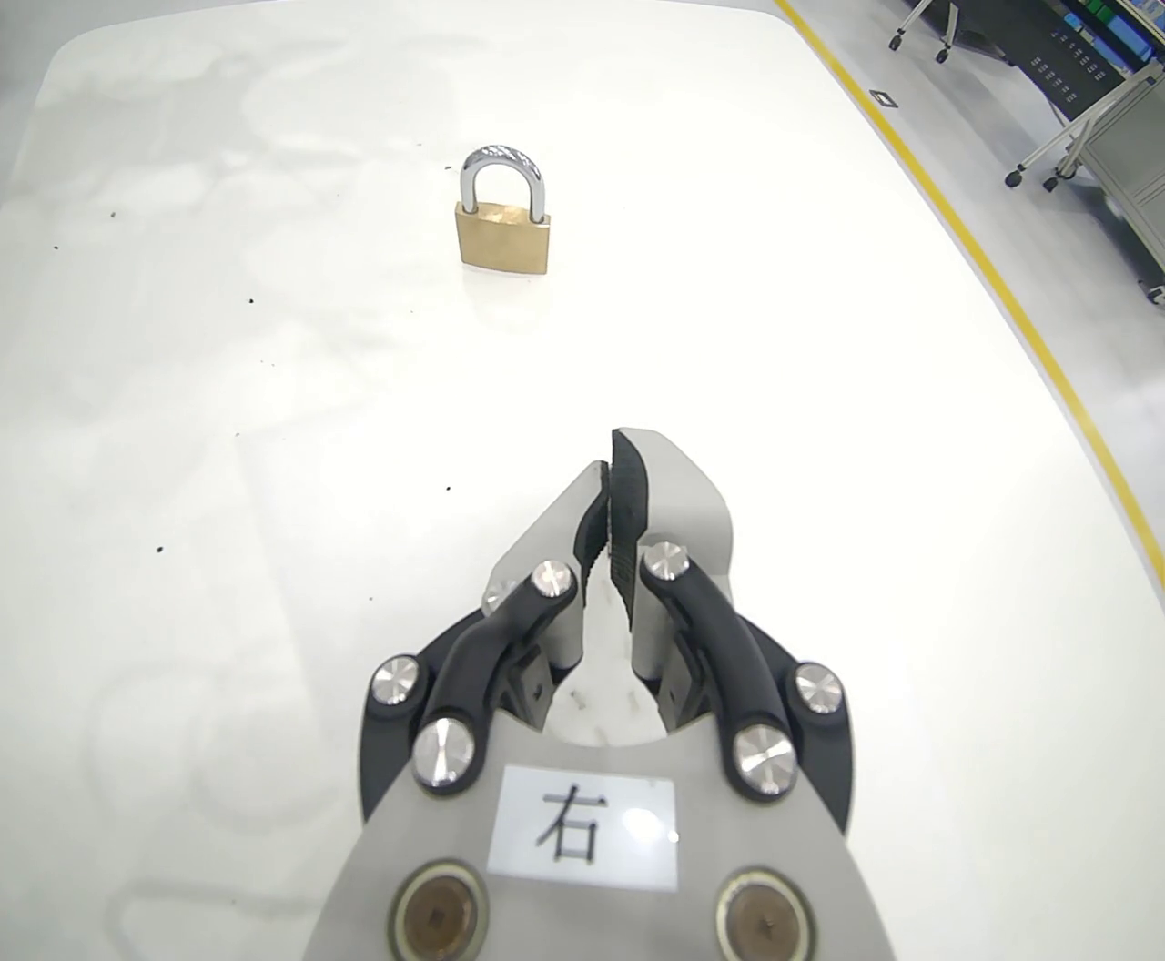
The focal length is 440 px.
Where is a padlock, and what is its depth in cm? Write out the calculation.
Pixel: (502, 234)
Edge pixels: (498, 270), (507, 146)
Span in pixels = √((507 - 498)² + (270 - 146)²) = 124 px
True span ≈ 5.6 cm
Depth = focal length · true span / span in pixels = 440 · 5.6 / 124 = 19.9 cm
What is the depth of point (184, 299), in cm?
18.9
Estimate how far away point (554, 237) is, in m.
0.23
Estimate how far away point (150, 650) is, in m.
0.14
